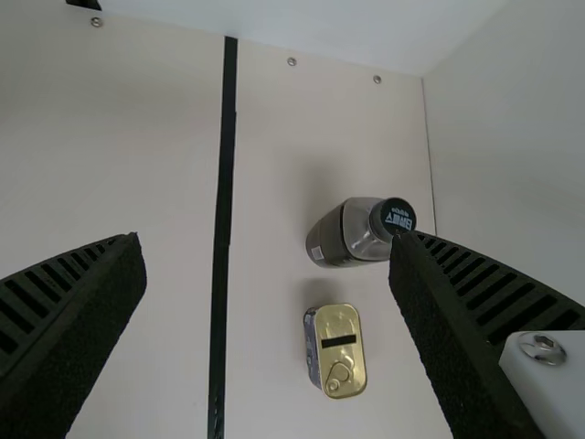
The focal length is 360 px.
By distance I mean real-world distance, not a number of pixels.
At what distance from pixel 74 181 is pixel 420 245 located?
0.410 m

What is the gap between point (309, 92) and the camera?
0.518m

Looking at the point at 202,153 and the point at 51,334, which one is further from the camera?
the point at 202,153

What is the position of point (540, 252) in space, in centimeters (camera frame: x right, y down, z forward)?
(26.7, 3.7, 38.4)

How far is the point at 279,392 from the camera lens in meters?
0.414

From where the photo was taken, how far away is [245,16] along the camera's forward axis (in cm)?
46.2

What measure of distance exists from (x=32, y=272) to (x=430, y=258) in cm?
10.2

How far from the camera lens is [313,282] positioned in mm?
457

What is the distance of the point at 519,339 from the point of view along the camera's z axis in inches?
2.50

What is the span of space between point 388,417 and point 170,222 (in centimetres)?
36.0

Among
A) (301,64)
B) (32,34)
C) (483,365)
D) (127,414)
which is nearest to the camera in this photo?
(483,365)

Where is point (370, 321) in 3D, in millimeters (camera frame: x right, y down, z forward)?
(101, 134, 468)

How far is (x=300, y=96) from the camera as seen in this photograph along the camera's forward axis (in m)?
0.511

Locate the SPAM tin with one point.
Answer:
(342,352)

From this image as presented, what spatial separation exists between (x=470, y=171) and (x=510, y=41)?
16.2 centimetres

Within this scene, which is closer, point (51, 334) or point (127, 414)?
point (51, 334)

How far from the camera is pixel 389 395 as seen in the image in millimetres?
454

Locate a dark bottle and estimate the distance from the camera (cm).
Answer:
(333, 239), 37.4 cm

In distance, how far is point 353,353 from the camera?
404 mm
